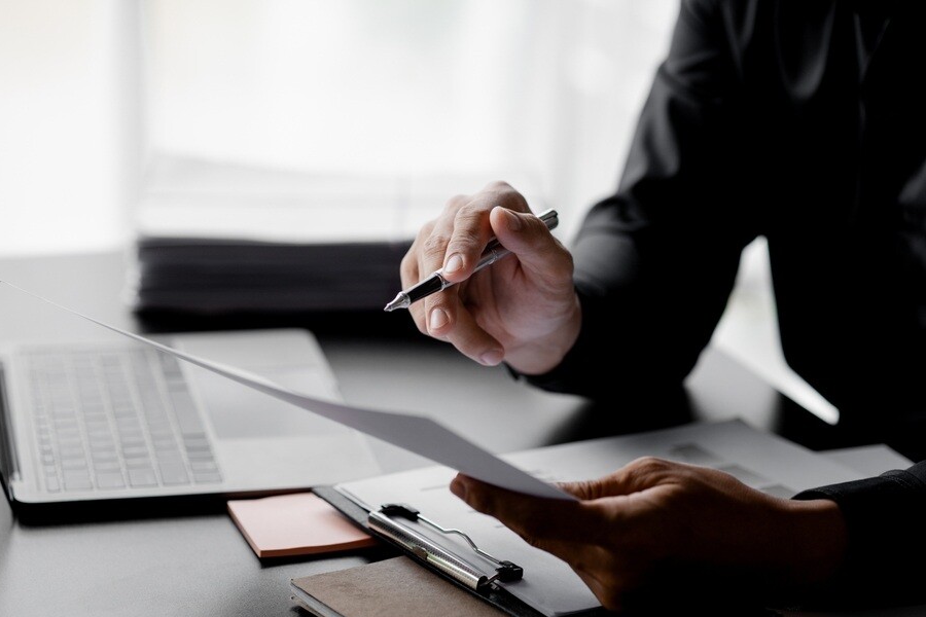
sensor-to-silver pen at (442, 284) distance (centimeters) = 116.2
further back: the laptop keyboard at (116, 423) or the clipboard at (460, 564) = laptop keyboard
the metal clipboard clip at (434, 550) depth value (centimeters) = 102.1
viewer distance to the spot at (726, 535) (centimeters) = 97.5
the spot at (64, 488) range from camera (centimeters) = 112.8
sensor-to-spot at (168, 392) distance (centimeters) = 129.8
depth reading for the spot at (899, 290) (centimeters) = 140.2
